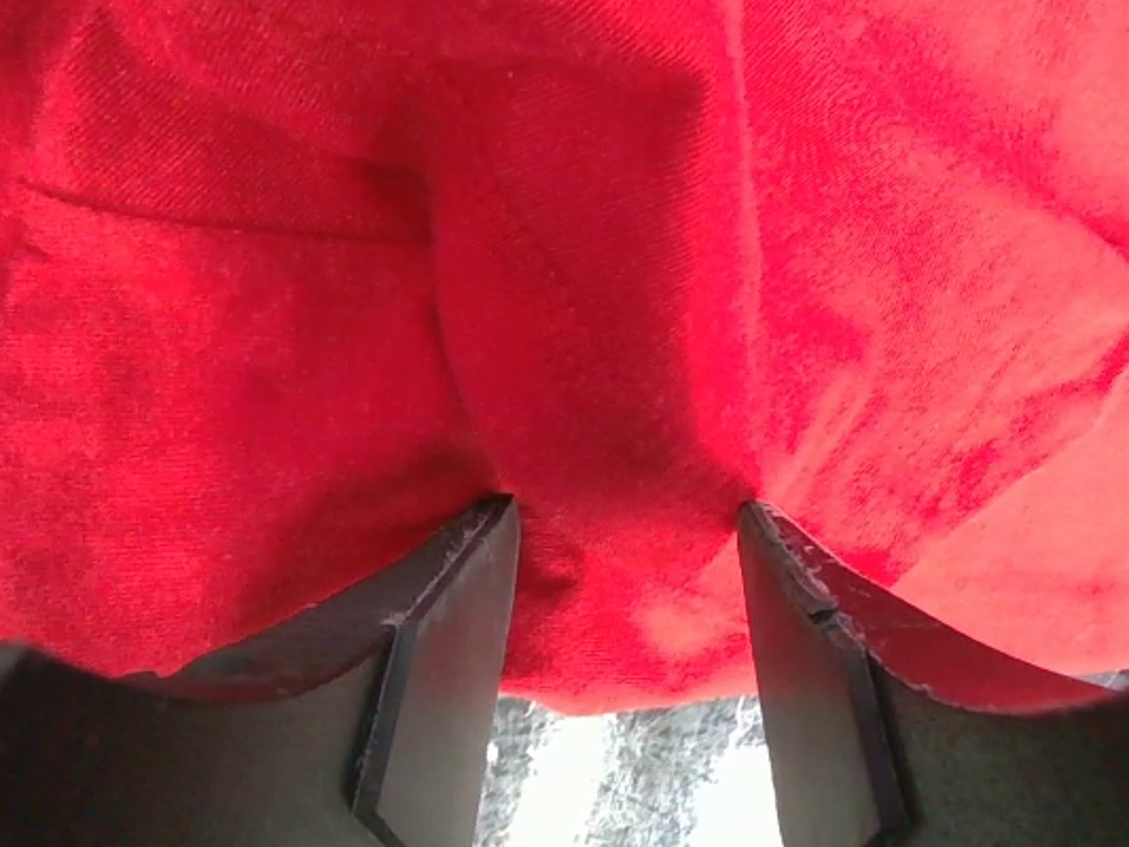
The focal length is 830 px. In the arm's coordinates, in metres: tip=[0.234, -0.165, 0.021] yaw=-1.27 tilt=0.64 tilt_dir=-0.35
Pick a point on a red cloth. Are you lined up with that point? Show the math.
Red cloth: at (592, 223)
Spot straight below the gripper: (625, 527)
Error right in the image ≈ -0.010 m
Error up in the image ≈ 0.055 m
Image right, in the arm's axes = (cos(yaw), sin(yaw)) = (cos(-1.27), sin(-1.27)) = (0.296, -0.955)
Image up, in the arm's axes = (-sin(yaw), cos(yaw)) = (0.955, 0.296)
Move = error right × image right + error up × image up = -0.010 × (0.296, -0.955) + 0.055 × (0.955, 0.296) = (0.050, 0.026) m
Goal = tip + move = (0.234, -0.165) + (0.050, 0.026) = (0.284, -0.139) m
Distance to move = √(0.050² + 0.026²) = 0.056 m
Lined up (within 0.02 m)? 0.056 ≥ 0.02, so no
